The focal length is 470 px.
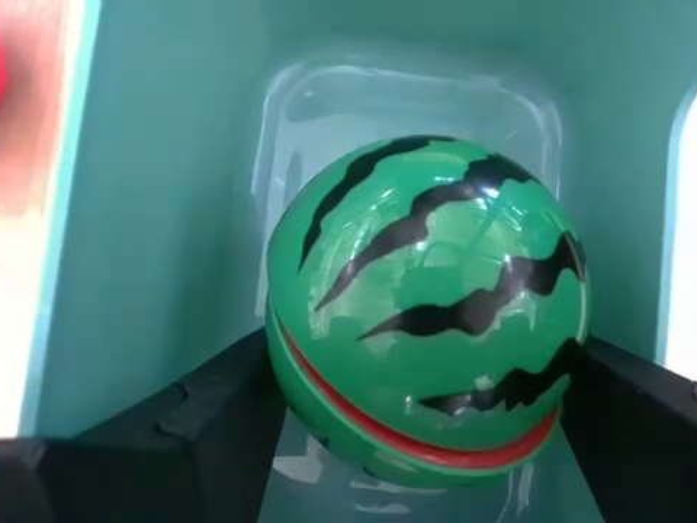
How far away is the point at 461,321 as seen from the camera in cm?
7.1

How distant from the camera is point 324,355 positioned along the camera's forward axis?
0.074 m

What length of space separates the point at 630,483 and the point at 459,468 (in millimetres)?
29

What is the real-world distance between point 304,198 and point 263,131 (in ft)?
0.166

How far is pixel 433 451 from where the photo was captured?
2.91 inches

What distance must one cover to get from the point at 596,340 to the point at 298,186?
0.260 feet

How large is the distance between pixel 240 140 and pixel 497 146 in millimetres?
67

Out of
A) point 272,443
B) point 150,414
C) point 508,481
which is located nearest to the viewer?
point 150,414

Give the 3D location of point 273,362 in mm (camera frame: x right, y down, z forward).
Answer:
(-13, 18, 83)

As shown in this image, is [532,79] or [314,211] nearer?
[314,211]

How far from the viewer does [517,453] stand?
76mm

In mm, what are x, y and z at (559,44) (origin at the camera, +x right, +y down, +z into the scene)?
(52, -54, 112)

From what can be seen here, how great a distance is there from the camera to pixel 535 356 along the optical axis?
0.071 metres

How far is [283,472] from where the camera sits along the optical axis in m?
0.118

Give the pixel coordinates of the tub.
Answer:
[147, 218]

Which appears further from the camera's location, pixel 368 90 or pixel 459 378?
pixel 368 90

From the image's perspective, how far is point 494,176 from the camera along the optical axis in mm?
77

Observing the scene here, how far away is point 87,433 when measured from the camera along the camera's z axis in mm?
63

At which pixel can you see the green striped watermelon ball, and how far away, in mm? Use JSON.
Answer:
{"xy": [421, 307], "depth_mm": 71}
